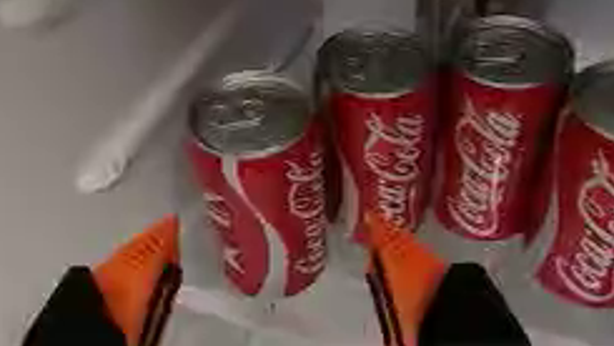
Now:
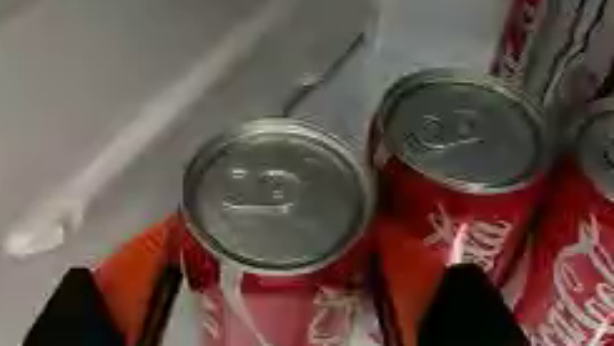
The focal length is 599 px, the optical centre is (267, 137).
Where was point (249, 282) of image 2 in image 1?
[241, 166]
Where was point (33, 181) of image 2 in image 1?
[90, 137]
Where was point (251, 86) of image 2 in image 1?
[228, 70]
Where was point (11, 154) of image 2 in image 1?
[75, 116]
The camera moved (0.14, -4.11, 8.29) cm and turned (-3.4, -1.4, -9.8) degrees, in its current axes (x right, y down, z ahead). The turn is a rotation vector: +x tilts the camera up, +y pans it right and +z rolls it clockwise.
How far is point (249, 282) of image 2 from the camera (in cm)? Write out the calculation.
Same point in image 1: (241, 166)
Lens distortion: small
Without the rotation = (241, 166) rotated by (3.4, 1.4, 9.8) degrees = (254, 127)
Shift in y = 127 - 282 = -155 px
Pixels from centre = 127 - 137 = -10 px
Depth = (focal length * move down - pixels from centre * move ahead) / shift = (599 * (-4.11) - (-10) * 8.29) / (-155) = (-2461.89 - (-82.9)) / (-155) = -2378.99 / (-155) = 15.3 cm
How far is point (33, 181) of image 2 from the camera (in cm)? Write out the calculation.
Same point in image 1: (90, 137)
Lens distortion: small
Without the rotation = (90, 137) rotated by (3.4, 1.4, 9.8) degrees = (111, 73)
Shift in y = 73 - 181 = -108 px
Pixels from centre = 73 - 137 = -64 px
Depth = (focal length * move down - pixels from centre * move ahead) / shift = (599 * (-4.11) - (-64) * 8.29) / (-108) = (-2461.89 - (-530.56)) / (-108) = -1931.33 / (-108) = 17.9 cm
